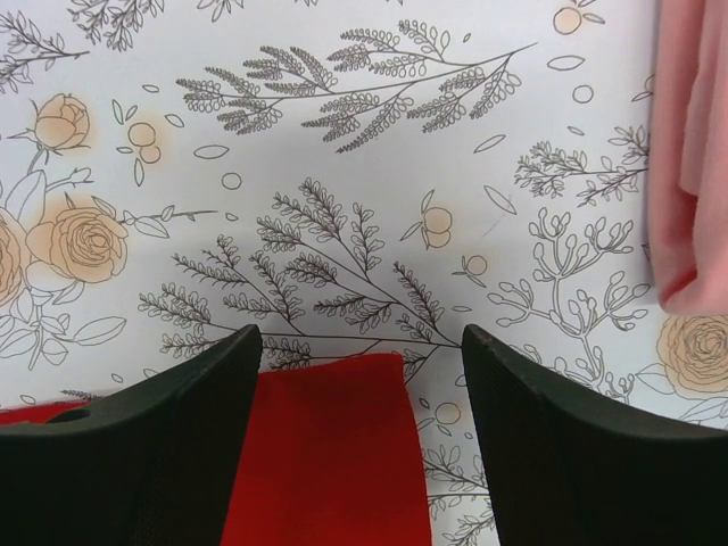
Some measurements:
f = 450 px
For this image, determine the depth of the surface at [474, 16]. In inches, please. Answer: 5.4 inches from the camera.
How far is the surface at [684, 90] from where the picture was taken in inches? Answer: About 5.2 inches.
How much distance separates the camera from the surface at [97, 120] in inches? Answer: About 5.6 inches.
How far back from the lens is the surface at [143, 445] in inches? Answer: That's 2.8 inches.
